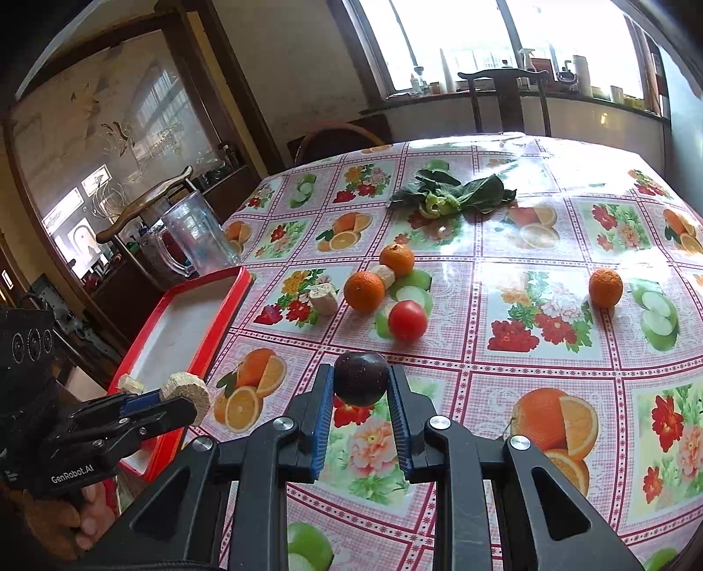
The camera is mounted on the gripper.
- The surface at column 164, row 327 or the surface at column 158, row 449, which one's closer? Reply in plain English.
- The surface at column 158, row 449 is in front.
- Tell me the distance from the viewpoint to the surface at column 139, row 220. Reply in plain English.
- I'd estimate 105.7 cm.
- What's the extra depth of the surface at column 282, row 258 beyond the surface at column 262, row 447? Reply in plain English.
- Approximately 32.0 cm.
